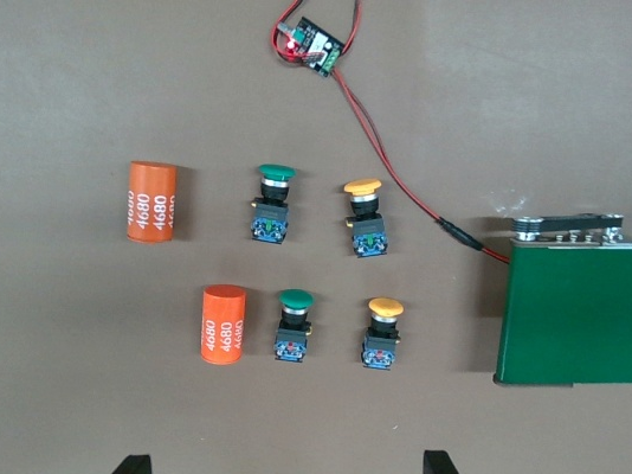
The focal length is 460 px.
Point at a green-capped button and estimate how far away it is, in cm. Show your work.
Pixel: (277, 172)
Edges: (260, 172), (295, 172)
Span in the image = 295 - 260 = 35 px
Real span: about 3.5 cm
Distance = focal length * real span / span in the image = 460 * 3.5 / 35 = 46.0 cm
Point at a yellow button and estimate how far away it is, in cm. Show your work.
Pixel: (367, 186)
Edges: (344, 187), (378, 187)
Span in the image = 378 - 344 = 34 px
Real span: about 3.4 cm
Distance = focal length * real span / span in the image = 460 * 3.4 / 34 = 46.0 cm
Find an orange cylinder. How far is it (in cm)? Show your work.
Pixel: (152, 178)
Edges: (149, 242), (153, 163)
Span in the image = sqrt((153 - 149)^2 + (242 - 163)^2) = 79 px
Real span: about 8.0 cm
Distance = focal length * real span / span in the image = 460 * 8.0 / 79 = 46.6 cm
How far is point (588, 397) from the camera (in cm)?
57.2
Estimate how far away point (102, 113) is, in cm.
47.5
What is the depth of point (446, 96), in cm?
46.7
